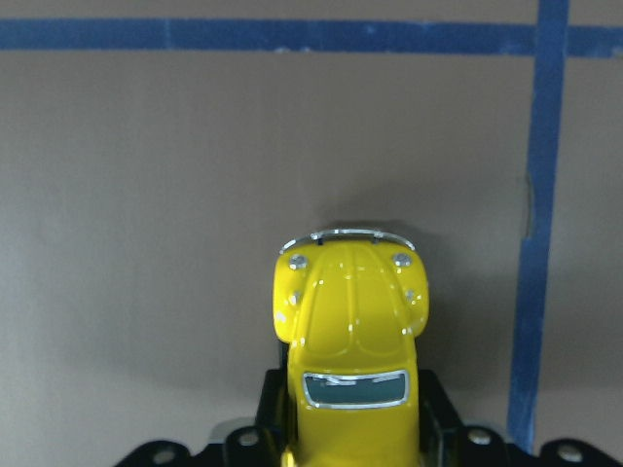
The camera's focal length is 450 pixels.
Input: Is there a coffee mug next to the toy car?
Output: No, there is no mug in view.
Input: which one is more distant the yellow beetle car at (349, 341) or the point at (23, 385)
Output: The point at (23, 385)
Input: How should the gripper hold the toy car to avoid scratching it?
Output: Gently, by both sides
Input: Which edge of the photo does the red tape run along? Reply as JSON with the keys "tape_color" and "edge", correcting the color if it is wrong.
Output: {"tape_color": "blue", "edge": "top, with another strip running down the right side"}
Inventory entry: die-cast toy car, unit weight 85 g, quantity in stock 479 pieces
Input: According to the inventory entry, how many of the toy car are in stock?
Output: 479 pieces
